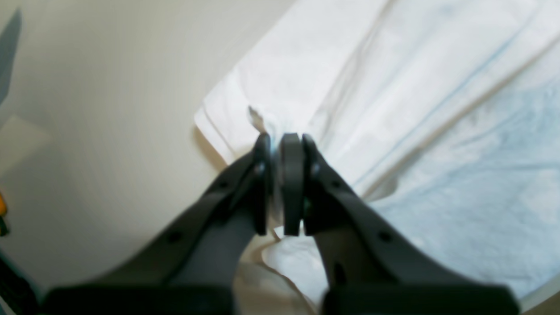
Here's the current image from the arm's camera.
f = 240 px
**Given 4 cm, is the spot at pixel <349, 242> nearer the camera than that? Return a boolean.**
False

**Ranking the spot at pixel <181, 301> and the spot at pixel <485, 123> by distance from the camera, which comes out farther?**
spot at pixel <485, 123>

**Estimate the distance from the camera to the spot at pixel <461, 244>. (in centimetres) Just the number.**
16.5

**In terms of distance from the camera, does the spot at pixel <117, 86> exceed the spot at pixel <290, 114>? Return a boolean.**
True

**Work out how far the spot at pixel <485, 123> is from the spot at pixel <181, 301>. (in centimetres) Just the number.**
18.0

